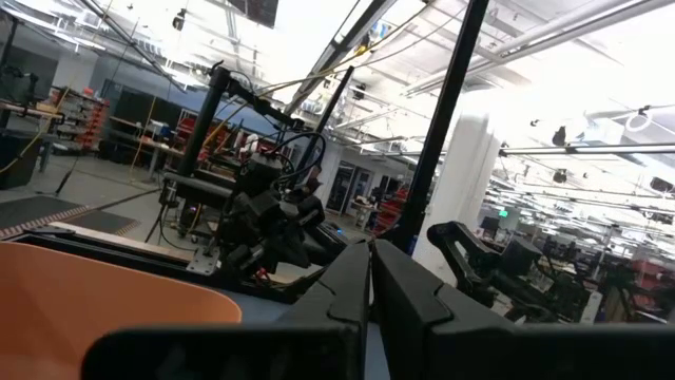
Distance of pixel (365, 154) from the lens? around 4899 mm
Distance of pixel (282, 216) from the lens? around 584 mm
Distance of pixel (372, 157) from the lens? around 4909 mm
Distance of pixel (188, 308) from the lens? around 388 mm
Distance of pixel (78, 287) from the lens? around 371 mm
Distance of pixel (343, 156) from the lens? around 4901 mm
